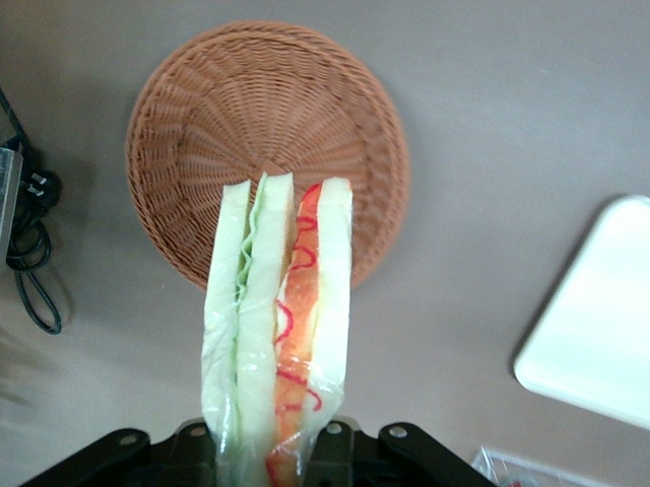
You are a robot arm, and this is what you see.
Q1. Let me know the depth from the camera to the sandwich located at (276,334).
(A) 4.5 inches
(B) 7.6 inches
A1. A

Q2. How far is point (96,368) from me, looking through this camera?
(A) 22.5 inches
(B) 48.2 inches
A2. A

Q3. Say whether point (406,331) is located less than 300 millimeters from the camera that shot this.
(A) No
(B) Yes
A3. A

